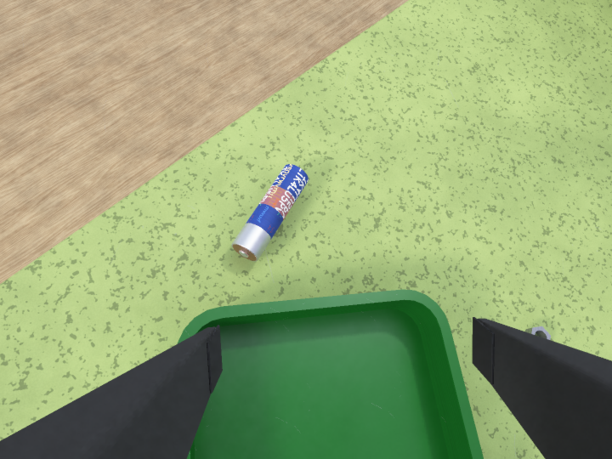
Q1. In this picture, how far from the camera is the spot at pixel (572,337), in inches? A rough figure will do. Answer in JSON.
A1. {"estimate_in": 11}

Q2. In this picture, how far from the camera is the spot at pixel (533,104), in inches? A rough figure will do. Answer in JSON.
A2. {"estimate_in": 14}

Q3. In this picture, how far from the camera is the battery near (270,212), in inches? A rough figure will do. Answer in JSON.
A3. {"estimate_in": 10}

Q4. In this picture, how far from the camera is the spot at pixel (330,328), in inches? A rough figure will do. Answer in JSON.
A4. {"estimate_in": 9}

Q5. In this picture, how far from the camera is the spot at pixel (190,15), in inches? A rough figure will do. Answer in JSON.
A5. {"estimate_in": 47}

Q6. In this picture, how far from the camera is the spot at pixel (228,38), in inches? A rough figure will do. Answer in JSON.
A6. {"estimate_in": 46}

